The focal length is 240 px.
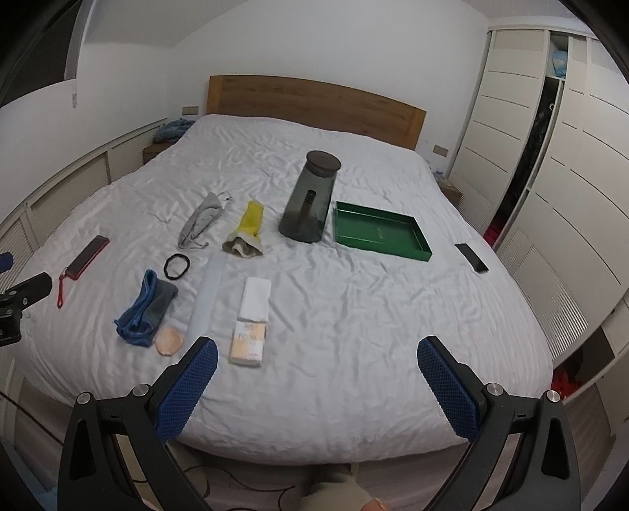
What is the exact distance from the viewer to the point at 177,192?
81.1cm

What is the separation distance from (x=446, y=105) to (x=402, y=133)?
53.3cm

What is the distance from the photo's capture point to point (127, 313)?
1.218ft

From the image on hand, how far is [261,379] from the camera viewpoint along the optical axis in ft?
1.275

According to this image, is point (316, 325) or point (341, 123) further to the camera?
point (341, 123)

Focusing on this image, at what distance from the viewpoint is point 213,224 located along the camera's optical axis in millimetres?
694

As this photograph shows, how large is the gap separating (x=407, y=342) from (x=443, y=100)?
2080mm

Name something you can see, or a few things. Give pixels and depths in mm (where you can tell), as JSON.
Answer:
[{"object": "beige tissue packet", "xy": [249, 342], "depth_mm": 418}, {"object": "black phone", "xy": [471, 257], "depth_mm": 826}, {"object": "shallow green rectangular tray", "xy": [380, 236]}, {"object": "dark lid", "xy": [324, 161], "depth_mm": 594}]

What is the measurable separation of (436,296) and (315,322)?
1.190 ft

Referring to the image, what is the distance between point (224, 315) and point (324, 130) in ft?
5.329

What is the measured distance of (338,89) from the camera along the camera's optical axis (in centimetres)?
151.3

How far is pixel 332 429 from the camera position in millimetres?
356

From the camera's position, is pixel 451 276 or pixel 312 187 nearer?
pixel 312 187

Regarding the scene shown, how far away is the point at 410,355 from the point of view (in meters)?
0.475

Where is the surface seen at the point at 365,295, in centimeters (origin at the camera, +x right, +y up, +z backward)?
(11.9, -6.3, -58.6)

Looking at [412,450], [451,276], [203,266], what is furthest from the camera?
[451,276]

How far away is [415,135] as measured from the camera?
167.8 cm

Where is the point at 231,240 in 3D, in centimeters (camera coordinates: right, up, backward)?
(-22.0, 7.4, -61.0)
